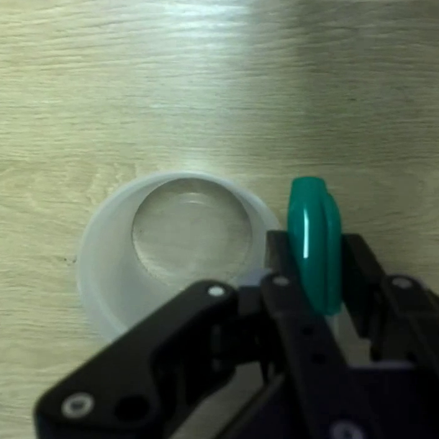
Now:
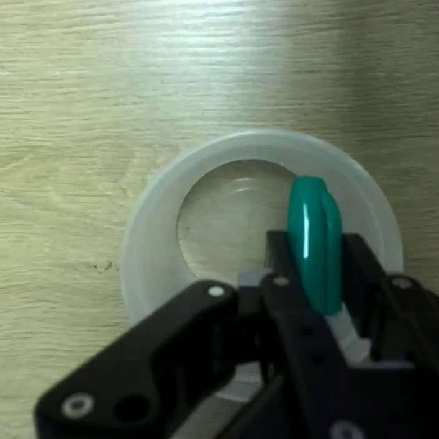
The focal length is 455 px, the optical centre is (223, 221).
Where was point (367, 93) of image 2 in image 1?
[290, 128]
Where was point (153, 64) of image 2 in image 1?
[114, 97]
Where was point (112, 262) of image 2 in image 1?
[78, 257]
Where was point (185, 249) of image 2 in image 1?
[138, 249]
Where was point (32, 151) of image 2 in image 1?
[13, 164]
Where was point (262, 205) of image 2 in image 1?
[203, 215]
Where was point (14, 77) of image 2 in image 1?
out of view
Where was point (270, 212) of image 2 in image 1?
[209, 221]
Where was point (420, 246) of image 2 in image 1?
hidden
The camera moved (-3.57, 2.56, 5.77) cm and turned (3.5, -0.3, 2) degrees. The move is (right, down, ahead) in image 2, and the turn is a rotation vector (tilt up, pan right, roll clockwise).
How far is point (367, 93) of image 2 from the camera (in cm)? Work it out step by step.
Match in image 1: (290, 128)
Lens distortion: small
Without the rotation = (290, 128) rotated by (-3.5, 0.3, -2) degrees = (289, 154)
Shift in x = 289 − 367 = -78 px
Pixels from centre = 289 − 223 = 66 px
Depth = (focal length × move right − pixels from centre × move ahead) / shift = (455 × (-3.57) − 66 × 5.77) / (-78) = (-1624.35 − 380.82) / (-78) = -2005.17 / (-78) = 25.7 cm
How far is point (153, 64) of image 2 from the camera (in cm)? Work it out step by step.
Match in image 1: (114, 97)
Lens distortion: small
Without the rotation = (114, 97) rotated by (-3.5, 0.3, -2) degrees = (114, 130)
Shift in y = 130 − 64 = 66 px
Pixels from centre = 130 − 221 = -91 px
Depth = (focal length × move down − pixels from centre × move ahead) / shift = (455 × 2.56 − (-91) × 5.77) / 66 = (1164.8 − (-525.07)) / 66 = 1689.87 / 66 = 25.6 cm
